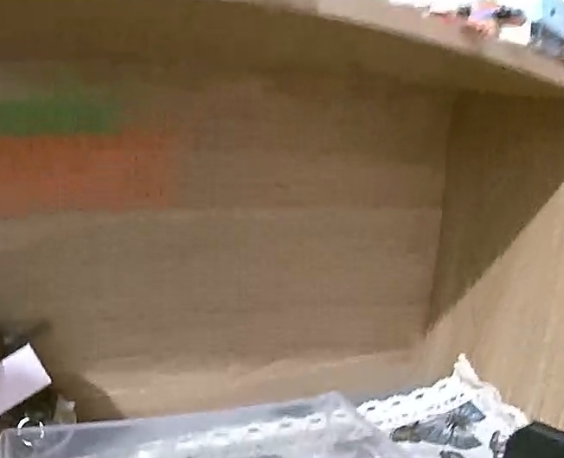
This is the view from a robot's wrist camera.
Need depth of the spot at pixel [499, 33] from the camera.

Roughly 31.3 centimetres from the viewpoint.

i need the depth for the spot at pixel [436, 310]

Estimated at 60.5 centimetres.

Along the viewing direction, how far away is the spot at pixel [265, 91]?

Around 47.3 centimetres.

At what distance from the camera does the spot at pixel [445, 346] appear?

Around 58.6 centimetres.

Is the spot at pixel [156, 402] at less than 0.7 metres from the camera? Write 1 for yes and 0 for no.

1

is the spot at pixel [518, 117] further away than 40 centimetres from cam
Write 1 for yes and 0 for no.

1

